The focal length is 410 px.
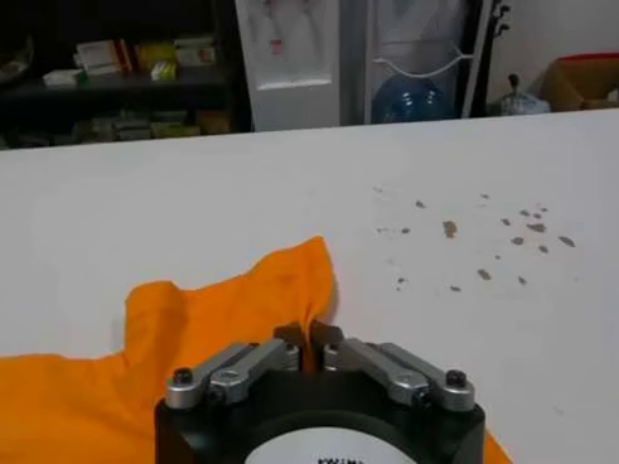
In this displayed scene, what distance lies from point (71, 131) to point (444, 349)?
196.1cm

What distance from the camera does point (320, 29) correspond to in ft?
4.080

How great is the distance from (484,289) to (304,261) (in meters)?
0.105

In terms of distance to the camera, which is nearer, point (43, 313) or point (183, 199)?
point (43, 313)

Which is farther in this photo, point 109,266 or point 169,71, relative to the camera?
point 169,71

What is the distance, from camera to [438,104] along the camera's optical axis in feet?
4.764

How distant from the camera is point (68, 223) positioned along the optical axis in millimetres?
310

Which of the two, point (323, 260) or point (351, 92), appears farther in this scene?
point (351, 92)

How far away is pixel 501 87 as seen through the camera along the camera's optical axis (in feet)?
5.472

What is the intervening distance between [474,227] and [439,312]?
0.258 ft

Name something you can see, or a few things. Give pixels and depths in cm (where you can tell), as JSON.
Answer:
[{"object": "cloth", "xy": [308, 330]}, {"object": "shirt", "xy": [256, 296], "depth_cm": 25.2}]

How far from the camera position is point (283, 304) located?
248 mm

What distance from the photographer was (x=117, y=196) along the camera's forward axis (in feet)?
1.096

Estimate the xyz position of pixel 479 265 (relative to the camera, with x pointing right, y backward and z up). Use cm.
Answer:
(10.3, -25.7, -2.0)

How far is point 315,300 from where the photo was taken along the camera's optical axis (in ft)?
0.818

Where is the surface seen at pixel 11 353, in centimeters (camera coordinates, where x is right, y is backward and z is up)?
(-17.0, -22.4, -6.9)

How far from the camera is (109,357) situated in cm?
21.7

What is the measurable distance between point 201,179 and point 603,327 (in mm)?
289
